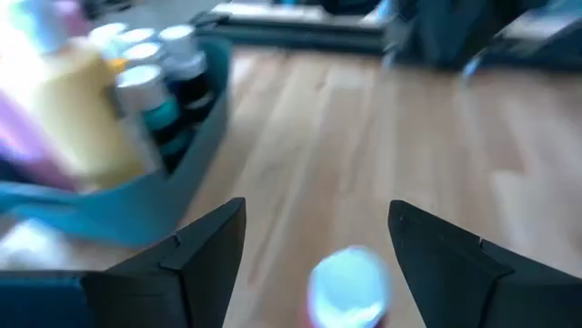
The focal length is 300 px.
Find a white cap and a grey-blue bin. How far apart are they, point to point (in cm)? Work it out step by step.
White cap: at (140, 82), depth ≈ 19.4 cm
Grey-blue bin: at (128, 215), depth ≈ 18.6 cm
Gap in the image plane ≈ 8.7 cm
Depth gap = 19.4 - 18.6 = 0.8 cm
Distance = √(gap in the image plane² + depth gap²) = √(8.7² + 0.8²) = 8.7 cm
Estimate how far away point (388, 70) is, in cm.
39.8
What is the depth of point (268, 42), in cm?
45.5
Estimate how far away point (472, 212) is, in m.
0.235
